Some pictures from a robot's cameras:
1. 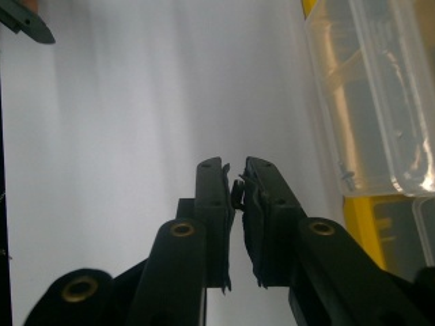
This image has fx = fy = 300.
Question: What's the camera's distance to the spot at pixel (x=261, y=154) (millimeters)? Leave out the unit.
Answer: 297

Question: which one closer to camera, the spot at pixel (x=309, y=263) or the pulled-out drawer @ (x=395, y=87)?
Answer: spot at pixel (x=309, y=263)

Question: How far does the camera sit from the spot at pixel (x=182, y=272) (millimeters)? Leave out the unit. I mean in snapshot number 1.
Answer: 56

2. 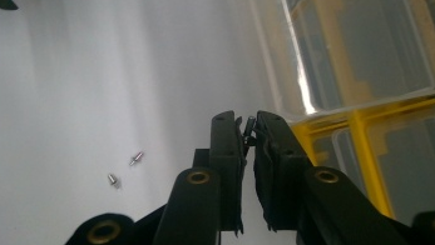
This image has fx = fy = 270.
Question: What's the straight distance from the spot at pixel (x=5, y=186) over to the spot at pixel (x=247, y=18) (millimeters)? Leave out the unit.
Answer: 322

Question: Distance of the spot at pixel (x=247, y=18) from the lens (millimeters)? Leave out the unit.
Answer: 336

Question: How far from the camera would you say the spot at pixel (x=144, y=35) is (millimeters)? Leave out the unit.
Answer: 315

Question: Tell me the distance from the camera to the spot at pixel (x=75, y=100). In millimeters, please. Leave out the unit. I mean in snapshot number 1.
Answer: 283

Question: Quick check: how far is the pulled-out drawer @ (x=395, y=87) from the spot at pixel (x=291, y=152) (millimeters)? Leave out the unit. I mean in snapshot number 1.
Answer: 113

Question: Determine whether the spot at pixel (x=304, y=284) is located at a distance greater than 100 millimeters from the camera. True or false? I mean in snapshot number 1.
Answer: False.

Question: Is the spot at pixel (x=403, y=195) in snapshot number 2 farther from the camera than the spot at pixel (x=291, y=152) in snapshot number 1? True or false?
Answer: False.

